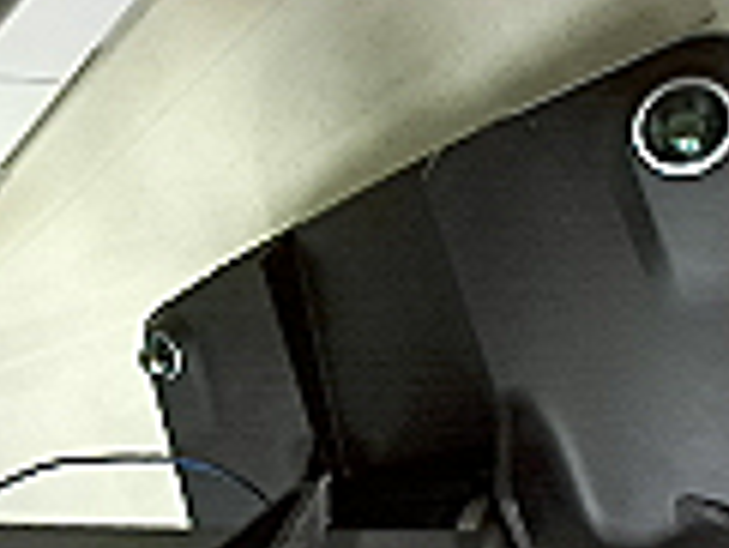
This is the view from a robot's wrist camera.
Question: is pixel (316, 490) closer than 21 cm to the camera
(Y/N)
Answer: Y

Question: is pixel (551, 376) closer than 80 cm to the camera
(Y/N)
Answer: Y

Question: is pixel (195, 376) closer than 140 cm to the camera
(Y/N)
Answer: Y

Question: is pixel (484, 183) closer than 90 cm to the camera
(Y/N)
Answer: Y

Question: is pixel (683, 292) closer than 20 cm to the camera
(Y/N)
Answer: N

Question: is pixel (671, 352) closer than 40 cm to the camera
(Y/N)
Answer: Y

